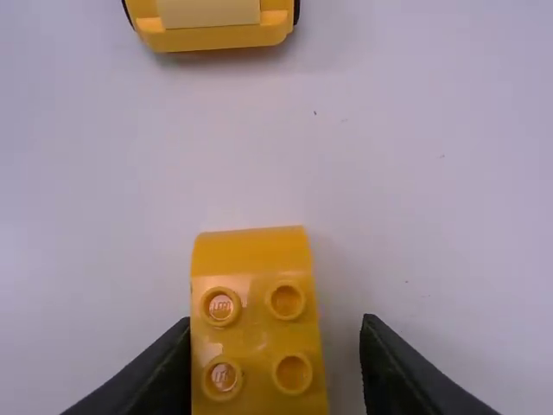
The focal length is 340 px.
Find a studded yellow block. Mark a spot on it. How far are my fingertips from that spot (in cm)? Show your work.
Where the fingertips would meet: pixel (280, 335), depth ≈ 9.5 cm
Studded yellow block: pixel (254, 319), depth ≈ 7.9 cm
Forward = object depth − fingertip depth = 7.9 − 9.5 = -1.6 cm
Right of the fingertips ≈ -0.6 cm
Down from the fingertips ≈ -1.0 cm
Straight-line distance = √(forward² + right² + down²) = √((-1.6)² + (-0.6)² + (-1.0)²) = 2.0 cm
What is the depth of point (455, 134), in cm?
12.2
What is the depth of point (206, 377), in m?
0.075
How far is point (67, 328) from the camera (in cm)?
10.1
